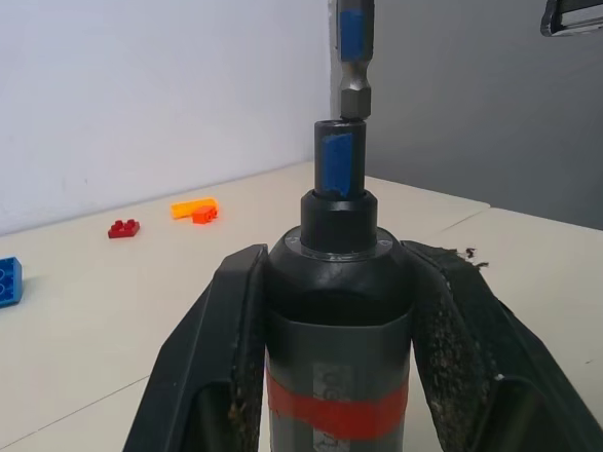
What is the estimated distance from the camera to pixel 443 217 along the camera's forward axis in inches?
20.65

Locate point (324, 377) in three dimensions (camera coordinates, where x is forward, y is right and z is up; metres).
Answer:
(0.083, 0.005, -0.031)

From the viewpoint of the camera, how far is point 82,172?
0.582m

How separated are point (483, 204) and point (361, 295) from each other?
542 millimetres

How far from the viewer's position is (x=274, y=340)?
0.287 ft

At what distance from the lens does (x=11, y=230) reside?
54.6 cm

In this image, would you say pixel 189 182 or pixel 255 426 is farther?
pixel 189 182

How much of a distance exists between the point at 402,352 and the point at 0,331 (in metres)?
0.367

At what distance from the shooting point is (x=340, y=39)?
7.7cm

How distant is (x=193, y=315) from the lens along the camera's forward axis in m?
0.071

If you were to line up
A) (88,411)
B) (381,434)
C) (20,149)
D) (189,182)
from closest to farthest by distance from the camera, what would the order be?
(381,434)
(88,411)
(20,149)
(189,182)

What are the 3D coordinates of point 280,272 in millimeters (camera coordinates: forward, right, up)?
(84, -4, -10)

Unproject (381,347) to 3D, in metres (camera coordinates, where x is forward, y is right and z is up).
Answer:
(0.082, 0.016, -0.024)

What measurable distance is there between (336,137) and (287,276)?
0.029 m

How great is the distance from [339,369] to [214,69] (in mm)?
670

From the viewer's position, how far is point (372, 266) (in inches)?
3.19

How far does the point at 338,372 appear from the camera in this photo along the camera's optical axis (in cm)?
8.2

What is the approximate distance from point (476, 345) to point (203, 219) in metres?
0.509

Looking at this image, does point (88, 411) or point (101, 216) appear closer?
point (88, 411)

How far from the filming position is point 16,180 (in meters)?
0.535

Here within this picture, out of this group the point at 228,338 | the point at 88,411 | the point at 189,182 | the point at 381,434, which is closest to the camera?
the point at 228,338
